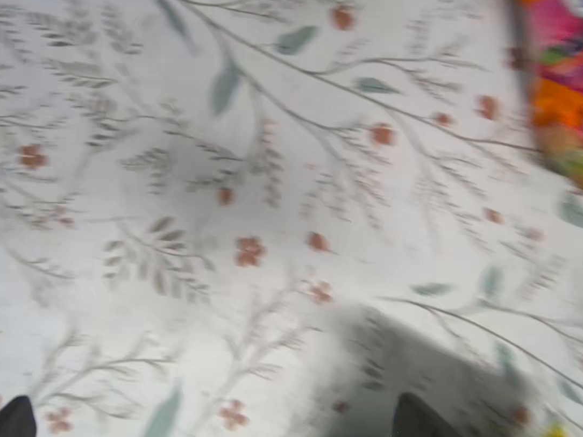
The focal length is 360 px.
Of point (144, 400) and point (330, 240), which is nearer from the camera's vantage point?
point (144, 400)

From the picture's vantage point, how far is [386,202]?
0.229 metres

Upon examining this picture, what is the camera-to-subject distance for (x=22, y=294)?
0.526ft

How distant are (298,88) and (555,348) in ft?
0.671

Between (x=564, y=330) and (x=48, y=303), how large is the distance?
29.2 cm

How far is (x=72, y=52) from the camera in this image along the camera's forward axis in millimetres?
182

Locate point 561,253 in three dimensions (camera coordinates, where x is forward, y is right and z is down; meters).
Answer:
(0.260, 0.156, 0.019)

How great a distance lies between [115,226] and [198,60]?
10.3 centimetres

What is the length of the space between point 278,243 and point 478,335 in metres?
0.124

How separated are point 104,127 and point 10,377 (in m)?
0.130

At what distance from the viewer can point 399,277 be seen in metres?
0.226

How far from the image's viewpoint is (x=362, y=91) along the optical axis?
235 millimetres

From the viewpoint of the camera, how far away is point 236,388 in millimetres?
189

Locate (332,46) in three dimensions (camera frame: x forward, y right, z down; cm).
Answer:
(23.3, 2.3, -10.0)

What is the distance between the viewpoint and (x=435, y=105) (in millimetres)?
248

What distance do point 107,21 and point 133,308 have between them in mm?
155

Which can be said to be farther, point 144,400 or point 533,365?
point 533,365

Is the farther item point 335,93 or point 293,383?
point 335,93

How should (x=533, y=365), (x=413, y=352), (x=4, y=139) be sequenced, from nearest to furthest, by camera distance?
(x=4, y=139) < (x=413, y=352) < (x=533, y=365)

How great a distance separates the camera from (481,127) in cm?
25.6

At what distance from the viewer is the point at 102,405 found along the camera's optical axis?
167 mm

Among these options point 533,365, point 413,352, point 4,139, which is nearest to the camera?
point 4,139

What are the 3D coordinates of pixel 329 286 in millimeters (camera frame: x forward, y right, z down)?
(212, 19, 35)
